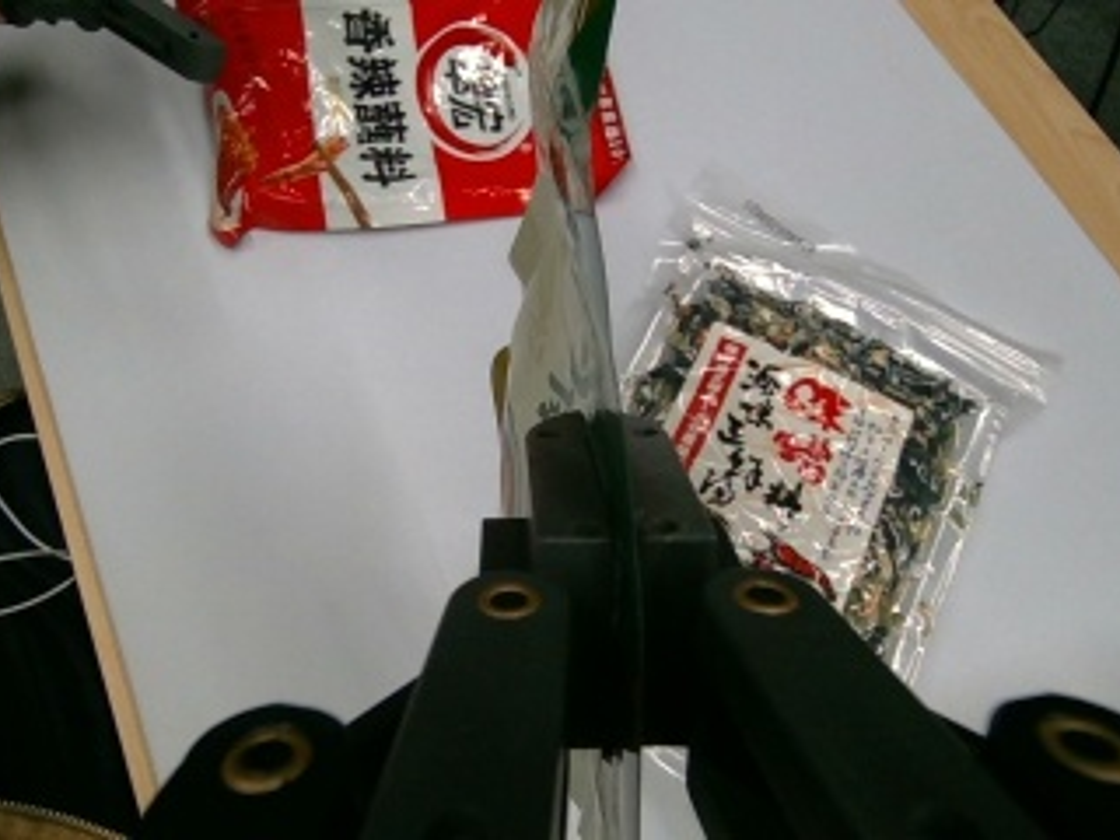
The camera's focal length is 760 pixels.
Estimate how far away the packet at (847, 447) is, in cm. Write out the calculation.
True size ≈ 16.0 cm
Endpoints: (646, 341), (971, 513)
Size in the image = √((971 - 646)² + (513 - 341)²) = 368 px
Depth = focal length × true size / size in the image = 760 × 16.0 / 368 = 33.0 cm
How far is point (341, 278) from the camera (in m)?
0.37
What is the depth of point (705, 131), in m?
0.41
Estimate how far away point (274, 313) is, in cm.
36.3
